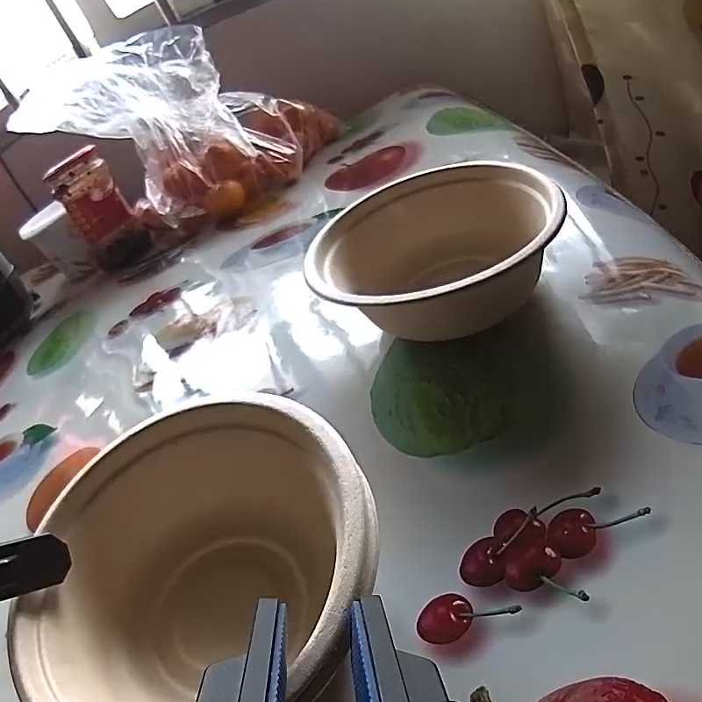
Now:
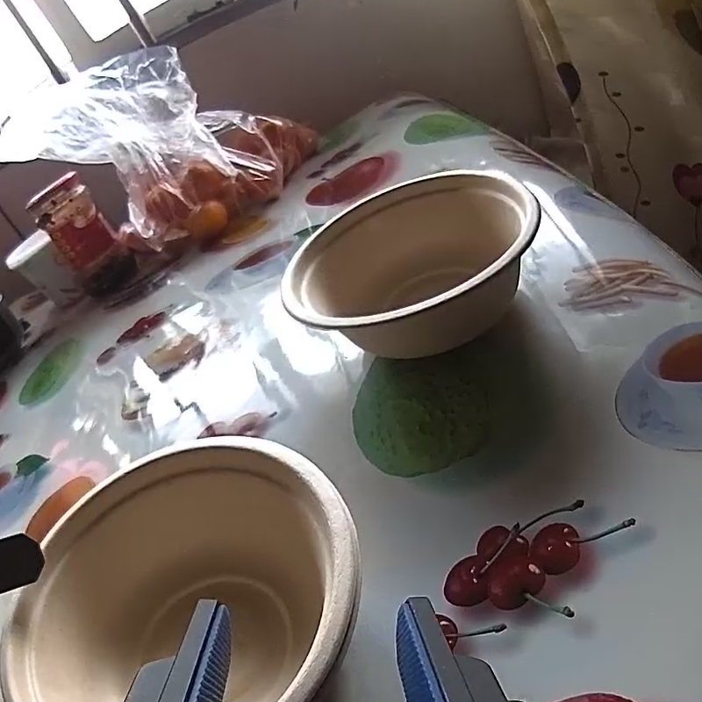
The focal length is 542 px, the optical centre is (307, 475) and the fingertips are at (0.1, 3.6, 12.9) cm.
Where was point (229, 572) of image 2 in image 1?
[243, 533]
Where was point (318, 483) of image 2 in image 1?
[334, 446]
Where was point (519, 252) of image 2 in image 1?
[543, 243]
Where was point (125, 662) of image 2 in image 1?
[139, 633]
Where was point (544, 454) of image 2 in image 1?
[562, 441]
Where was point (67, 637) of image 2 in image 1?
[76, 609]
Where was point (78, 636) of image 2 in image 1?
[88, 608]
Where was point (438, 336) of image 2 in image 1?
[459, 320]
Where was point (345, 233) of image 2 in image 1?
[369, 216]
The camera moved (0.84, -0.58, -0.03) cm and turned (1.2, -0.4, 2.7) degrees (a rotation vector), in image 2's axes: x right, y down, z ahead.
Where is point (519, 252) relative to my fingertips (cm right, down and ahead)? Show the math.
In image 1: (543, 243)
Lens distortion: too large to triangulate
Estimated depth ~ 18.9 cm
Right of the camera ~ 8.3 cm
Down from the camera ~ -8.8 cm
From the fingertips = (right, down, depth) - fingertips = (8.3, -8.8, 18.9) - (0.1, 3.6, 12.9) = (8.2, -12.4, 6.0) cm
Would the fingertips close on that exact spot? no
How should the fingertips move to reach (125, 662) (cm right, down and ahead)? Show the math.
In image 1: (139, 633)
Lens distortion: too large to triangulate
Estimated depth ~ 19.6 cm
Right of the camera ~ -7.2 cm
Down from the camera ~ 7.3 cm
From the fingertips = (right, down, depth) - fingertips = (-7.2, 7.3, 19.6) - (0.1, 3.6, 12.9) = (-7.3, 3.7, 6.7) cm
Would the fingertips close on that exact spot? no
